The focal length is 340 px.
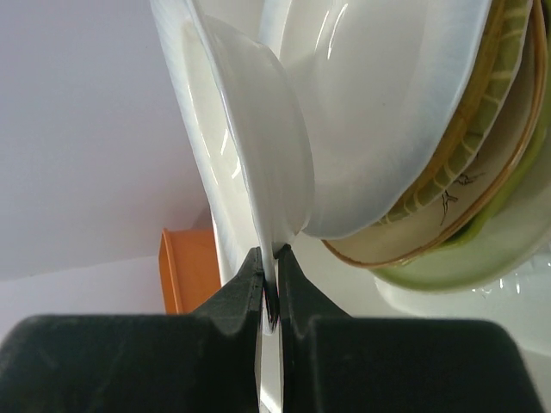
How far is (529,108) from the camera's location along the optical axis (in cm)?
12.5

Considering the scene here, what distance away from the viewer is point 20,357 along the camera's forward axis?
0.104 feet

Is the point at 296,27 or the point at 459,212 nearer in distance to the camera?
the point at 459,212

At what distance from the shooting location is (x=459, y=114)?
13.7 centimetres

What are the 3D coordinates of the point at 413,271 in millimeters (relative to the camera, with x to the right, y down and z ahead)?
(84, 37, 205)

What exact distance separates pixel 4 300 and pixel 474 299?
1.11 metres

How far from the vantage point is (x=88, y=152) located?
54.2 centimetres

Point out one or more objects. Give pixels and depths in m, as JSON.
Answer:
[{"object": "tan bird plate", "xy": [448, 206], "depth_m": 0.162}]

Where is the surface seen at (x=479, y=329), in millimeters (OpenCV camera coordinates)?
(20, 12, 33)

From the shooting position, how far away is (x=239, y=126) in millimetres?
114

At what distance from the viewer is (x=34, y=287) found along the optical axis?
0.94 m

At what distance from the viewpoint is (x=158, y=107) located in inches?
19.62

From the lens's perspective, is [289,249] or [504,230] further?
[504,230]

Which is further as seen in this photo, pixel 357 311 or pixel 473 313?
pixel 357 311

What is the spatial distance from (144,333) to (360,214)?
0.14m

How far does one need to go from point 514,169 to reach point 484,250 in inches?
1.91

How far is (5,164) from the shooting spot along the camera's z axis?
50.8 cm

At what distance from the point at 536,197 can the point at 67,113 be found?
52.0cm
